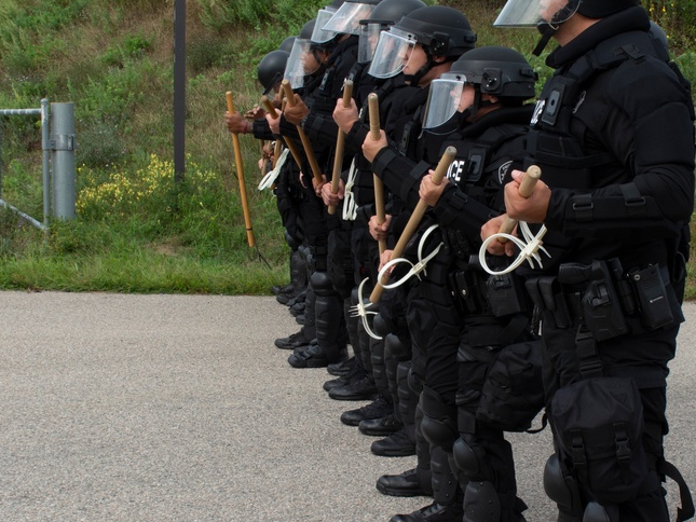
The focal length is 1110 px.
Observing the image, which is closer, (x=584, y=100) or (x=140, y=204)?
(x=584, y=100)

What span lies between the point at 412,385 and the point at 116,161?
8609 mm

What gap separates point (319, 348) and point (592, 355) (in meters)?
4.10

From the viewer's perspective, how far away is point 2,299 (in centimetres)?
887

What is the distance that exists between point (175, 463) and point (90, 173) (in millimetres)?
7346

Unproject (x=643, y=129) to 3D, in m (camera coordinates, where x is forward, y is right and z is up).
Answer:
(3.04, 0.82, 0.36)

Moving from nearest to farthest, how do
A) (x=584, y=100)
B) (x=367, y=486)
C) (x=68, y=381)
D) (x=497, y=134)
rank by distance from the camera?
1. (x=584, y=100)
2. (x=497, y=134)
3. (x=367, y=486)
4. (x=68, y=381)

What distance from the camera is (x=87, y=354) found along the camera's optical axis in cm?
725

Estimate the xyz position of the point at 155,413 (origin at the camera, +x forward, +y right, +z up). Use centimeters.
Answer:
(603, -104, -82)

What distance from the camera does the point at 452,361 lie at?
4301mm

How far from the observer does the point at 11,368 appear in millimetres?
6885

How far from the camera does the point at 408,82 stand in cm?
490

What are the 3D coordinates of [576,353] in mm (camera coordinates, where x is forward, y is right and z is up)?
(3229, 670, -270)

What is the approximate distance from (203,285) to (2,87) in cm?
784

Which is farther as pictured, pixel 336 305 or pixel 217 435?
pixel 336 305

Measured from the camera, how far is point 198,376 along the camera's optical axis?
6.81m

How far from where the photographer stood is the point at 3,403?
613 centimetres

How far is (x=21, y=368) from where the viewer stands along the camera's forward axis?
690cm

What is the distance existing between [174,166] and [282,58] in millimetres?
3777

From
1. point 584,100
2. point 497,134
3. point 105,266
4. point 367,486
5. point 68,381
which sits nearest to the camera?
point 584,100

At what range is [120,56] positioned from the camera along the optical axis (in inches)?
620

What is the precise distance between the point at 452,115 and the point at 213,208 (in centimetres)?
724

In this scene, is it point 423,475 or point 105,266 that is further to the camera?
point 105,266
